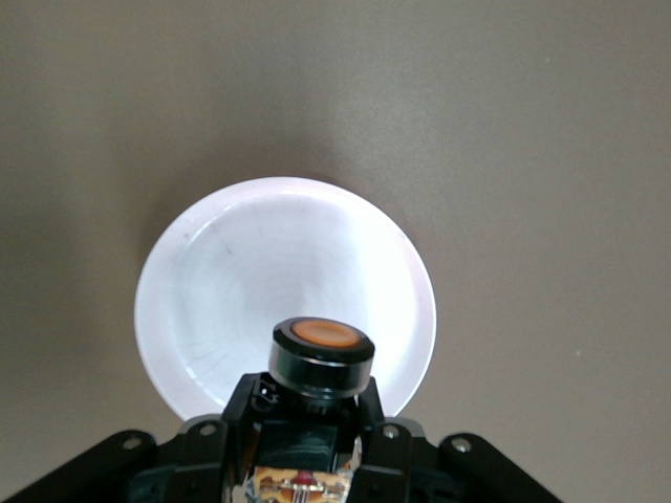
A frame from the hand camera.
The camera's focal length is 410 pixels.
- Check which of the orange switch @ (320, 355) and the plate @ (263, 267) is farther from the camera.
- That's the plate.
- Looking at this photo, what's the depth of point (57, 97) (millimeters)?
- I'd say 229 millimeters.
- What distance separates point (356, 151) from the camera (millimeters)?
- It's roughly 240 millimeters from the lens.
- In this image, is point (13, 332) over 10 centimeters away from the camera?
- yes
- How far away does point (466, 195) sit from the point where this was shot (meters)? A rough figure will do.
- Somewhere near 0.25 meters.
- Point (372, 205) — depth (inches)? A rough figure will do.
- 9 inches, roughly.
